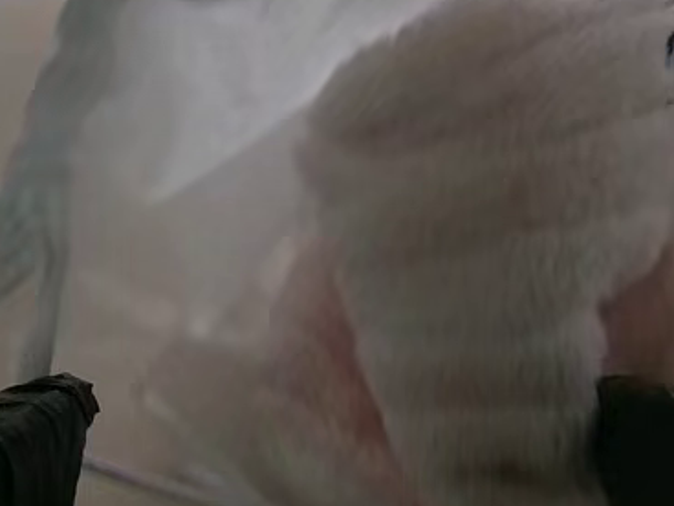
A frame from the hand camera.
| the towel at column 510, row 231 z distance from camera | 9 cm |
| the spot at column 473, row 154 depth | 9 cm |
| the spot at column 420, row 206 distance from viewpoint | 9 cm |
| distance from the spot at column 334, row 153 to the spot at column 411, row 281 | 2 cm |
